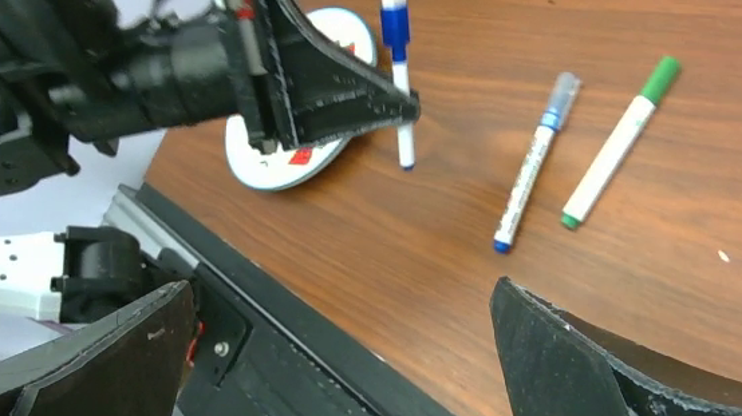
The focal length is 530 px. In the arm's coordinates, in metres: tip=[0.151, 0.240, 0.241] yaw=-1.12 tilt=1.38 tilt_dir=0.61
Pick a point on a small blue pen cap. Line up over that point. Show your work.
Small blue pen cap: at (567, 84)
Going straight down, the gripper lands at: (586, 390)
Gap right in the picture ≈ 0.030 m, ignoring height (the point only appears left of the landing spot because of the viewpoint)
Gap up in the picture ≈ 0.202 m
Picture right, in the arm's axes = (cos(yaw), sin(yaw)) = (cos(-1.12), sin(-1.12)) = (0.436, -0.900)
Picture up, in the arm's axes = (-sin(yaw), cos(yaw)) = (0.900, 0.436)
Move = gap right × picture right + gap up × picture up = 0.030 × (0.436, -0.900) + 0.202 × (0.900, 0.436) = (0.195, 0.061) m
New position = tip + move = (0.151, 0.240) + (0.195, 0.061) = (0.346, 0.301) m
Distance to move = √(0.195² + 0.061²) = 0.204 m
Lined up before the move (within 0.02 m)? 0.204 ≥ 0.02, so no
